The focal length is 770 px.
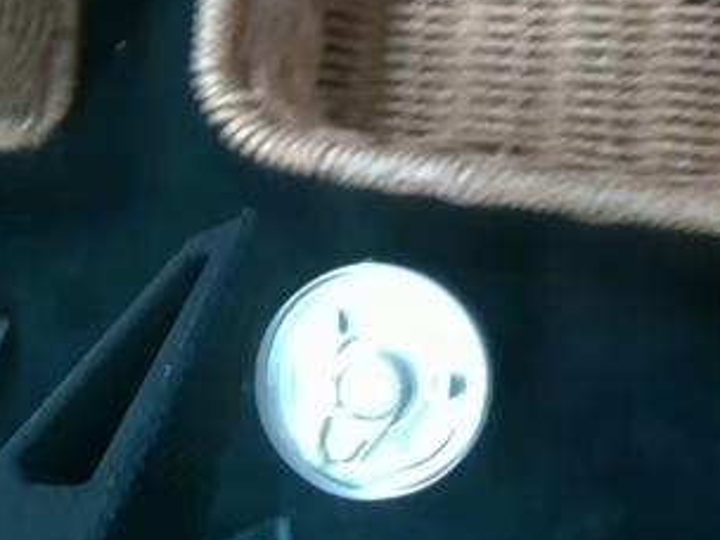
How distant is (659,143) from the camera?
8.72 inches

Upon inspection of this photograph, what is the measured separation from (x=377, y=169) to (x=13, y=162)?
15.8 cm

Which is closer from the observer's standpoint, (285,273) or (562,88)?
(562,88)

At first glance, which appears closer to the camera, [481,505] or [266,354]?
[266,354]

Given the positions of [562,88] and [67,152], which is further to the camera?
[67,152]

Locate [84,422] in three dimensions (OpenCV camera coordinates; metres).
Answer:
(-0.032, 0.018, 0.096)

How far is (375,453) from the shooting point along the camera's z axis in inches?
8.61

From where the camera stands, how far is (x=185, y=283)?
0.383 feet

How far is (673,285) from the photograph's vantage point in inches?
8.97

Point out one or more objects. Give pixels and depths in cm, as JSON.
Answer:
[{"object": "silver-topped tin can", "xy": [368, 382], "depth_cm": 21.9}]

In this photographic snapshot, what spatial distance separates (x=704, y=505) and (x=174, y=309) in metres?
0.19

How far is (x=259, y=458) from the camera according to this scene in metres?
0.27

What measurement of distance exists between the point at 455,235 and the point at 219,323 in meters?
0.14

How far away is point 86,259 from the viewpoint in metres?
0.28

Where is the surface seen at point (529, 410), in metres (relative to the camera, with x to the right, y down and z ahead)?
(0.055, 0.045, 0.241)

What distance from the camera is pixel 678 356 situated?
0.748 feet

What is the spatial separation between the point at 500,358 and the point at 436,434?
0.136 ft

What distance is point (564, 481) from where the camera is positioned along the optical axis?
0.786 feet
